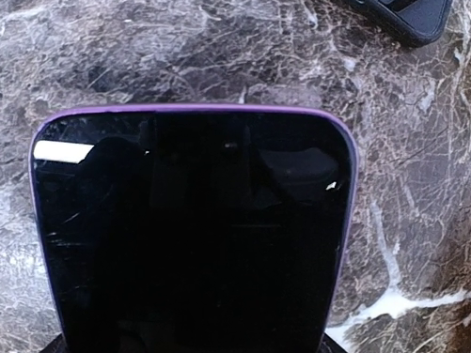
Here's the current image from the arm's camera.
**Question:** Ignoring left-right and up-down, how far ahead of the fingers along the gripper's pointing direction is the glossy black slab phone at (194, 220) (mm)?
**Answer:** Around 11 millimetres

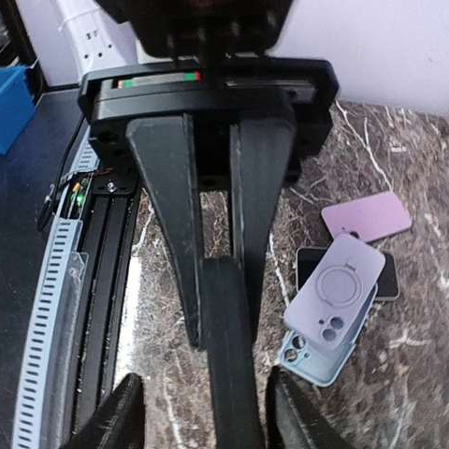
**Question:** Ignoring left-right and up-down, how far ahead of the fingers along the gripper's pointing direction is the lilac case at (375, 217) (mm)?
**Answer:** Around 336 millimetres

